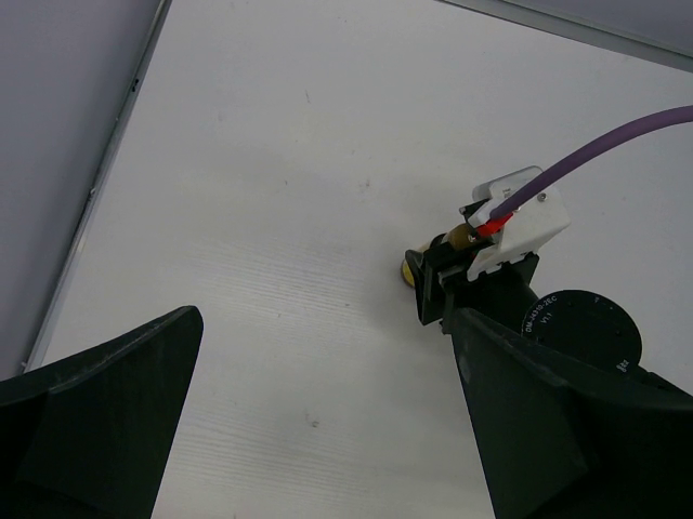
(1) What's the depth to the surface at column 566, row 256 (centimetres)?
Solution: 50.8 centimetres
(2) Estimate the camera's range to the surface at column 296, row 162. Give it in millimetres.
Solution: 497 millimetres
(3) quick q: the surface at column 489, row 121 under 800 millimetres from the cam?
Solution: Yep
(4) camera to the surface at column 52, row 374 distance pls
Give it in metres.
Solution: 0.085 metres
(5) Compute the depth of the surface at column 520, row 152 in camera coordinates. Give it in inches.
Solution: 20.9 inches
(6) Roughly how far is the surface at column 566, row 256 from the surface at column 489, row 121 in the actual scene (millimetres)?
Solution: 194 millimetres
